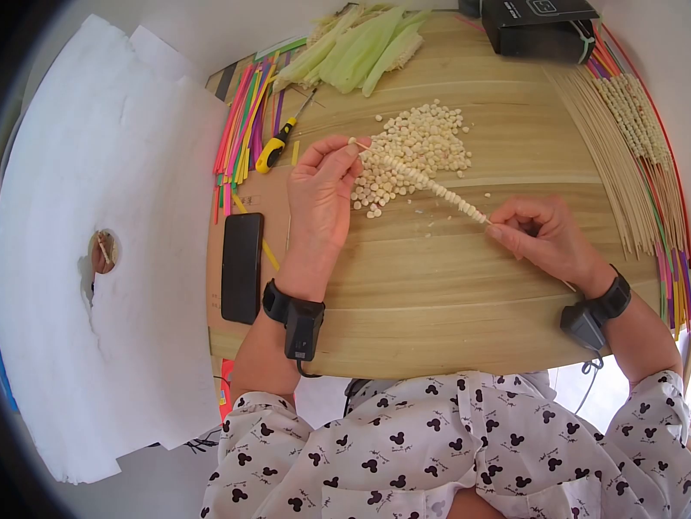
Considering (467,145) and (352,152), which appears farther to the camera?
(467,145)

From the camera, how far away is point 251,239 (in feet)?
1.226

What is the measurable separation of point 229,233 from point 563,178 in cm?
48.2

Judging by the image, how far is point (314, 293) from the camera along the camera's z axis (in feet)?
0.928

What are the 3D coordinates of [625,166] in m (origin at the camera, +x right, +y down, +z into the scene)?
(0.380, -0.132, 0.190)

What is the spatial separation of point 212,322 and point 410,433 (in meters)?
0.350

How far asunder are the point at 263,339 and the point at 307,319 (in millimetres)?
90

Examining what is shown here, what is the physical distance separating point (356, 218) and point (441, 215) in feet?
0.341

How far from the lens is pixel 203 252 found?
16.04 inches

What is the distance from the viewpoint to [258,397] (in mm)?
281

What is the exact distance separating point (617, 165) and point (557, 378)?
0.985 metres

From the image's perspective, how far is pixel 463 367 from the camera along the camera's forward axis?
27.0cm

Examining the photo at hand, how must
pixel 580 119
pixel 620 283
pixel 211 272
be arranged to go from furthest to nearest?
pixel 211 272
pixel 580 119
pixel 620 283

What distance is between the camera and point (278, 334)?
28.5 cm

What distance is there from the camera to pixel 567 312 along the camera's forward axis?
0.670 feet

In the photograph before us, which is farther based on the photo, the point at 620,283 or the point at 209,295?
the point at 209,295

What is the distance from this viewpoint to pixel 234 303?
376 millimetres

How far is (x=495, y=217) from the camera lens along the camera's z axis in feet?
0.752

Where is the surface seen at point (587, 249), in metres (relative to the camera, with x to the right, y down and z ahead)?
(0.242, -0.009, 0.184)

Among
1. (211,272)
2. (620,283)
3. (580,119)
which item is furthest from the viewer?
(211,272)

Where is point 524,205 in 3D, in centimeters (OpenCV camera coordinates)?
(16.1, -5.0, 19.8)

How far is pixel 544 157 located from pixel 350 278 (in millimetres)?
300

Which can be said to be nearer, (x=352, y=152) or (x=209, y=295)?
(x=352, y=152)
